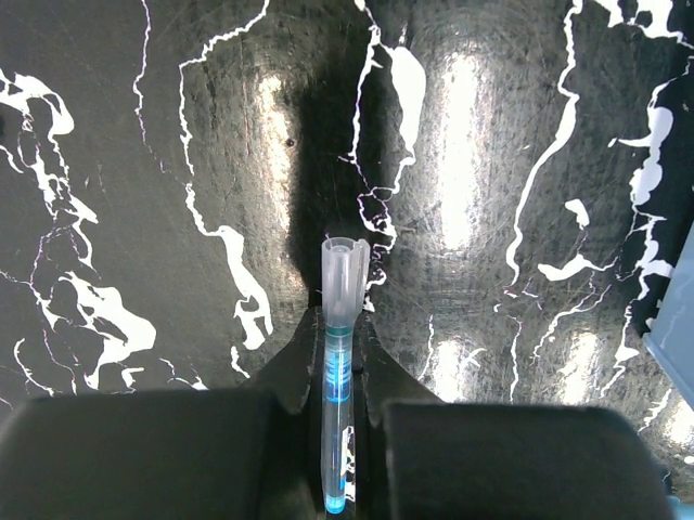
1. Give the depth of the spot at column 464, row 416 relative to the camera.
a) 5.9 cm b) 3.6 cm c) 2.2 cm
b)
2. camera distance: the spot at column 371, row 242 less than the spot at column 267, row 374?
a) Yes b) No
b)
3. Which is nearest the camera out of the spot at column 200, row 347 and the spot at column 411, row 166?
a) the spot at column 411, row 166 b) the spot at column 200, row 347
a)
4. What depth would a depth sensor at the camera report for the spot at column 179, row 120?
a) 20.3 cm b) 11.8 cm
b)
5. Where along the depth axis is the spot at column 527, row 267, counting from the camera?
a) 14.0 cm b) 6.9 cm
a)
